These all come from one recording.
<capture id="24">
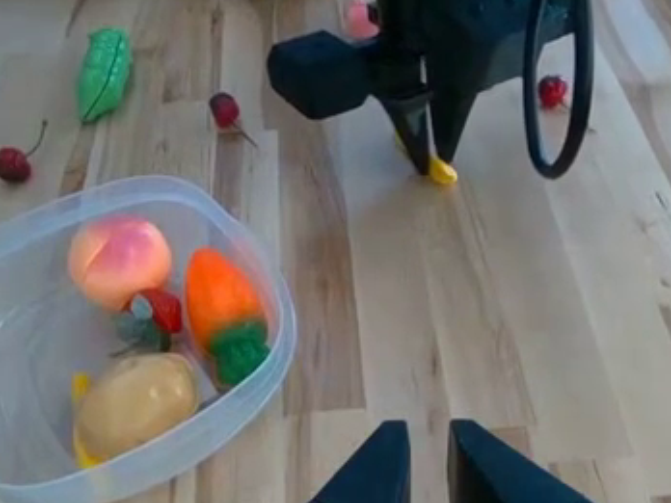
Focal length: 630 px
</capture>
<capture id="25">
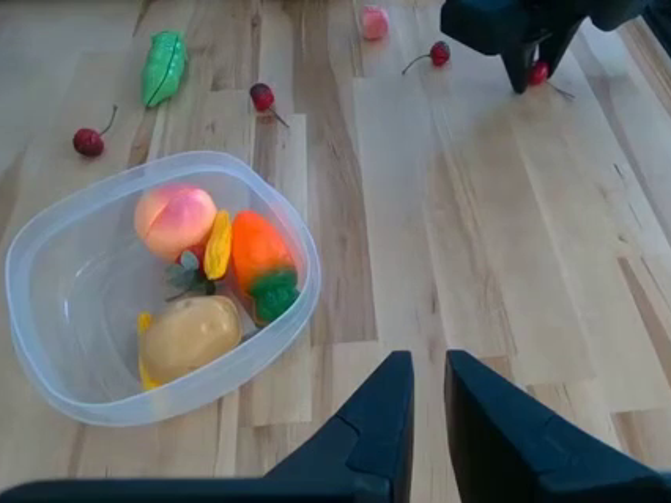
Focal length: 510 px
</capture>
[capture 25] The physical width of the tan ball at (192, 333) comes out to 4 centimetres.
